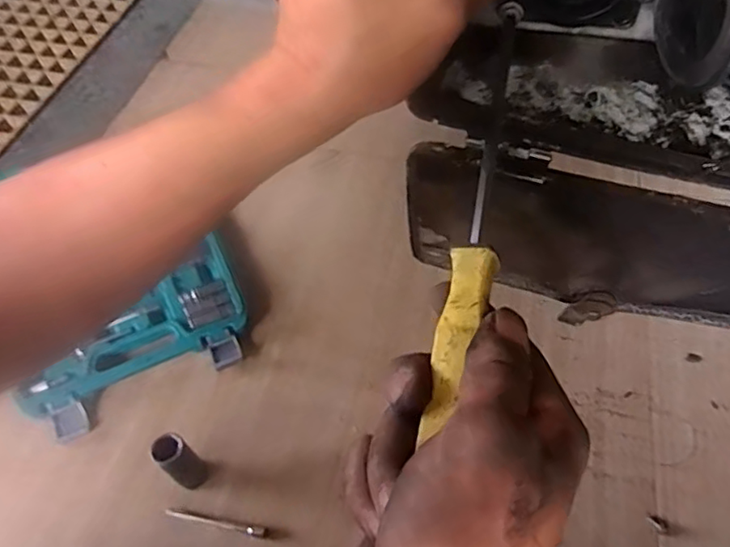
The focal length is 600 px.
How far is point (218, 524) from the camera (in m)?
0.564
